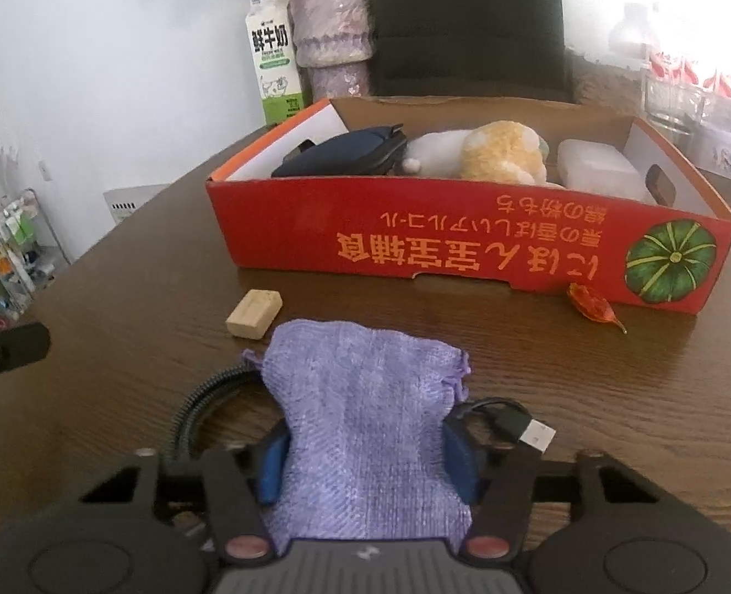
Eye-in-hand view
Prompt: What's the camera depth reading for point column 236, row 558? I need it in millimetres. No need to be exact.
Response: 50

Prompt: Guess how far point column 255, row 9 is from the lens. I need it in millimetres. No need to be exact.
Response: 543

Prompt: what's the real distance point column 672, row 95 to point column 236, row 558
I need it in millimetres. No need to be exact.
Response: 660

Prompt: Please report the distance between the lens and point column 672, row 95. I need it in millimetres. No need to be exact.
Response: 403

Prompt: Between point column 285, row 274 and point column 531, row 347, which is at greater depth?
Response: point column 285, row 274

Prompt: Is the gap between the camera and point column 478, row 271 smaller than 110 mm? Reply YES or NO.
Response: NO

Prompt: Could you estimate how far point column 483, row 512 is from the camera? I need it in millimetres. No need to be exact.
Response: 63

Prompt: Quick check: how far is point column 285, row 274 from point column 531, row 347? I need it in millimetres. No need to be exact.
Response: 169

